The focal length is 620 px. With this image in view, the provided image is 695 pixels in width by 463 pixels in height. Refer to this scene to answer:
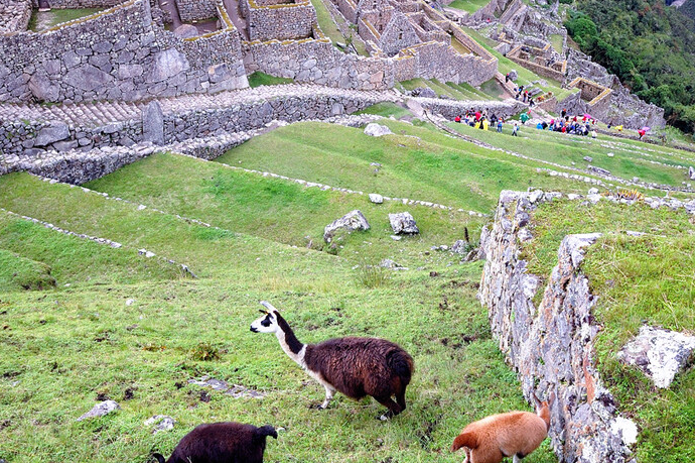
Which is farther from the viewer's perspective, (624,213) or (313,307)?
(313,307)

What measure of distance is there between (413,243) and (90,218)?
34.5ft

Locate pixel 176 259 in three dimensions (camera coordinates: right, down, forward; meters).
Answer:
(-5.00, 0.83, 18.05)

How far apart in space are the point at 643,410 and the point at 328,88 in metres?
28.4

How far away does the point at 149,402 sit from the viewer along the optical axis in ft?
31.0

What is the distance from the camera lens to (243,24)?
33523 millimetres

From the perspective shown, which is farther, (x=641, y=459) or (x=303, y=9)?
(x=303, y=9)

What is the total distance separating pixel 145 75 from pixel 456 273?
58.6 feet

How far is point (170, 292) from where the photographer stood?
15133 millimetres

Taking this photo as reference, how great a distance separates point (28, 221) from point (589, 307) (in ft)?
54.8

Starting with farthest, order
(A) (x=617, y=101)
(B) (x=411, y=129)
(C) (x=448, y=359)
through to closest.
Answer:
(A) (x=617, y=101)
(B) (x=411, y=129)
(C) (x=448, y=359)

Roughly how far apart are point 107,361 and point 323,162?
1566cm

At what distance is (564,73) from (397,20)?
84.9 ft

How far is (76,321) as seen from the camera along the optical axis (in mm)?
12920

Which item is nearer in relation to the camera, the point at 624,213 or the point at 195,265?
the point at 624,213

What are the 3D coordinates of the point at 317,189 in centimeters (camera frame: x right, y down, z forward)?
(-106, -150, 2207)

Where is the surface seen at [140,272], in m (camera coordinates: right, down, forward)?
(-5.58, 1.11, 16.58)

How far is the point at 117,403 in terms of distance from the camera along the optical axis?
9.30 metres

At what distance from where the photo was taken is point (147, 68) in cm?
2619

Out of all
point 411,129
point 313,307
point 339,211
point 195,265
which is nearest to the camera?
point 313,307

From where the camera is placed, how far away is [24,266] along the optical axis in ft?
52.2

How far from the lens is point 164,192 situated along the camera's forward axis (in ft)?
74.5

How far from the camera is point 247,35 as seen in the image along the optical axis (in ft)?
108
